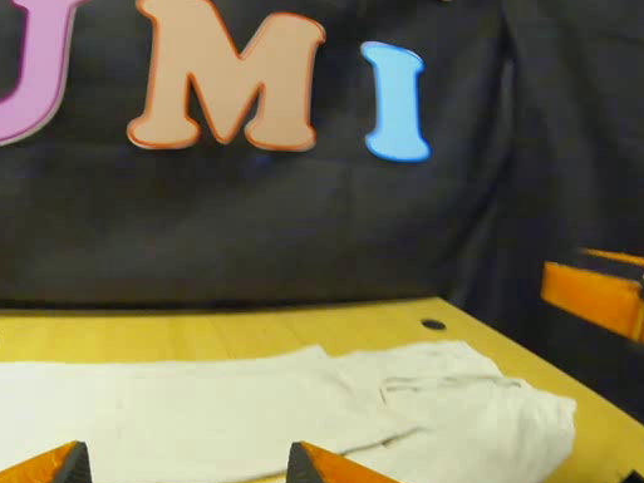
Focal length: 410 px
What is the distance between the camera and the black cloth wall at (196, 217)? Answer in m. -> 0.590
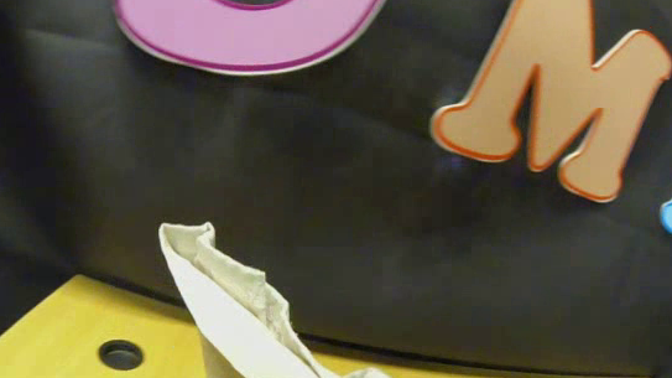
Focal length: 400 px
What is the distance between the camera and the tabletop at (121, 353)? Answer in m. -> 0.348
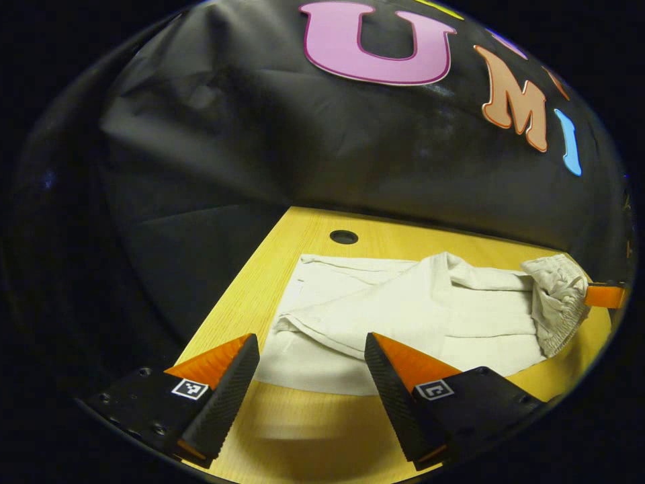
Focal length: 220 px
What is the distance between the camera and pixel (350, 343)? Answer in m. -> 0.182
